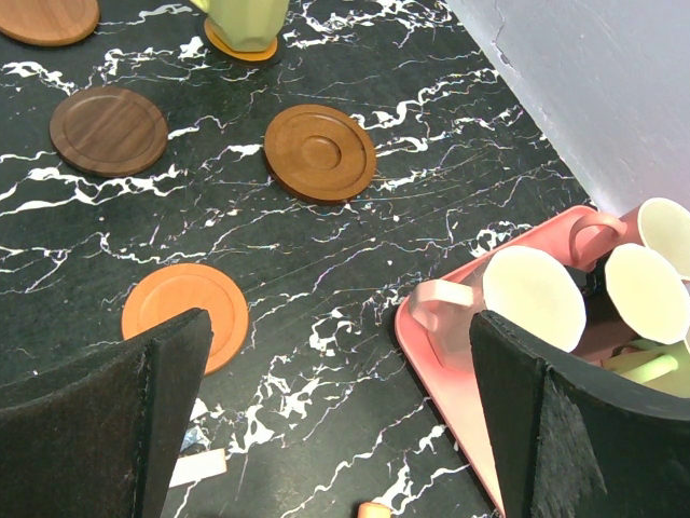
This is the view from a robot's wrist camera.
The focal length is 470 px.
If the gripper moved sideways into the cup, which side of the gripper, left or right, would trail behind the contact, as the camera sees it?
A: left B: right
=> A
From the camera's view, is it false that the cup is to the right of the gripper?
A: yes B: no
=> B
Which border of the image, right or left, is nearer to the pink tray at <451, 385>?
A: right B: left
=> A
